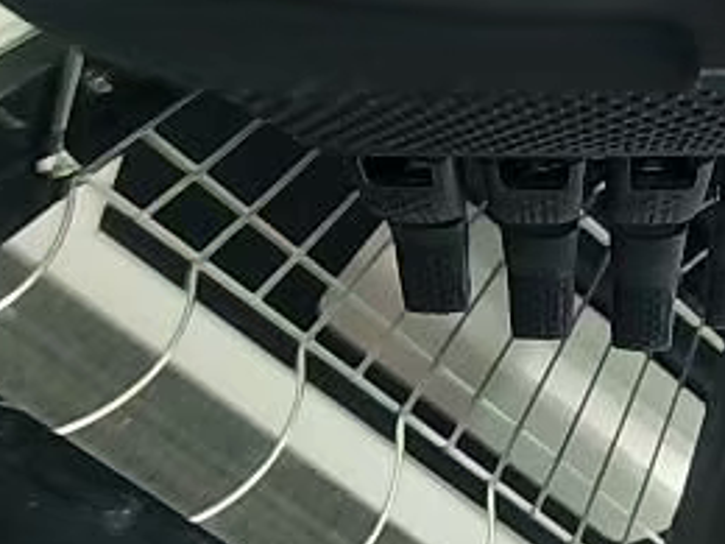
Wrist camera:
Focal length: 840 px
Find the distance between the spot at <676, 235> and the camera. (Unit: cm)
15.3 cm

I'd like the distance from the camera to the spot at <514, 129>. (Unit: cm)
9.5 cm

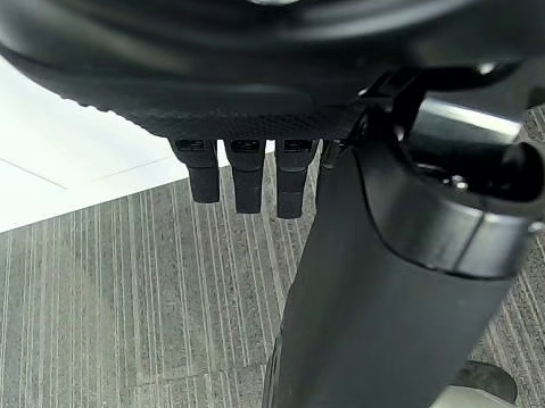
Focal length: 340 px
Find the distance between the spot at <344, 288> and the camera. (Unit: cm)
7.1 cm

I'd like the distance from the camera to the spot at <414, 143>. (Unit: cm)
6.2 cm

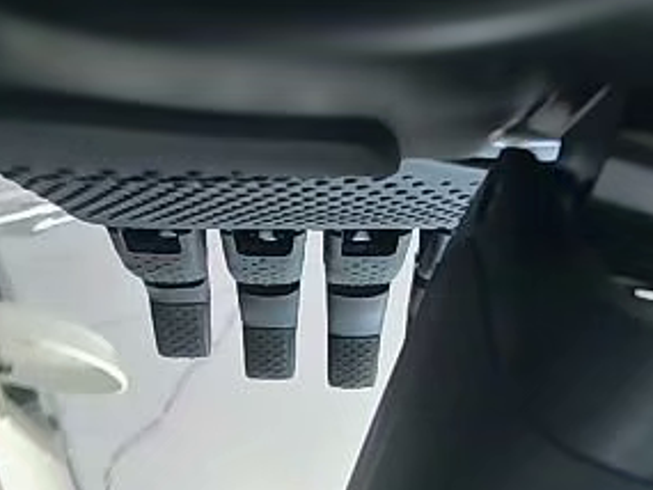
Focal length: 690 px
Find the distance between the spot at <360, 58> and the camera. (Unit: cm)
5.6 cm

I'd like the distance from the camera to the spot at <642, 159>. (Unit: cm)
5.8 cm

